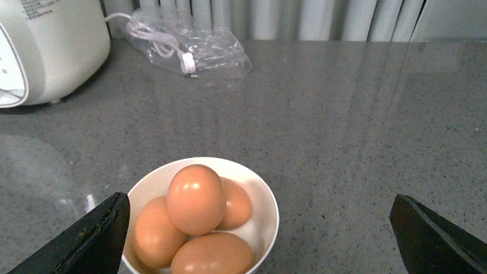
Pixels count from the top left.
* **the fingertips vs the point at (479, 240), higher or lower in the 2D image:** Higher.
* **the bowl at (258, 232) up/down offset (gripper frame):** Down by 0.128m.
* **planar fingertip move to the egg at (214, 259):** Left by 0.017m / down by 0.110m.
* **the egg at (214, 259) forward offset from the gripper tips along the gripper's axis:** 0.066m.
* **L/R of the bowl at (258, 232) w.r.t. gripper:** Right.
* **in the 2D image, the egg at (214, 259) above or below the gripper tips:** Below.
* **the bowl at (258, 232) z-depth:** 0.255m.
